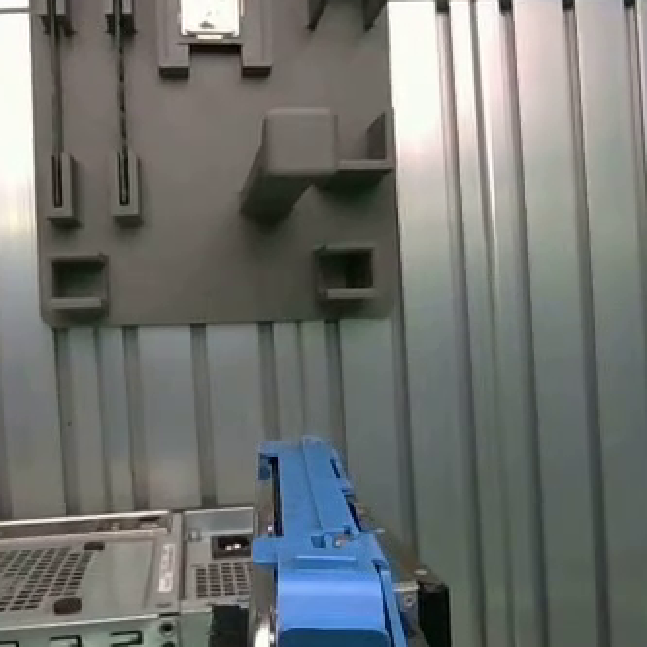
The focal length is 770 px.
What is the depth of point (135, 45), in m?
0.439
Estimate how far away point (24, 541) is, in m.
0.390
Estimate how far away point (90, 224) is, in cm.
43.9
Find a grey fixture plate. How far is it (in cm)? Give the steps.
Position in the image: (164, 253)
Edge pixels: (35, 139), (392, 127)
Apparent size = sqrt((392 - 35)**2 + (139 - 127)**2) = 357 px
Real size ~ 20.2 cm
Depth = focal length * real size / apparent size = 770 * 20.2 / 357 = 43.6 cm
